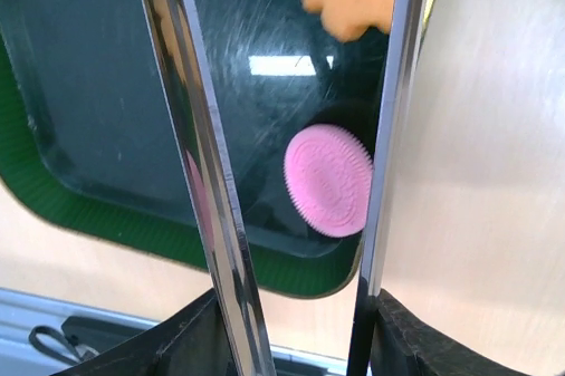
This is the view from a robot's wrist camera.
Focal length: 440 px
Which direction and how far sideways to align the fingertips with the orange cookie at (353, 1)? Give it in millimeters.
Right by 17 mm.
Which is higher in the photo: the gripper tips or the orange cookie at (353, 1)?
The orange cookie at (353, 1).
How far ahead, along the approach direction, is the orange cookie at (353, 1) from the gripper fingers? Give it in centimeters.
4.9 cm.
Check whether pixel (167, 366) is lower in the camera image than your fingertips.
Yes.
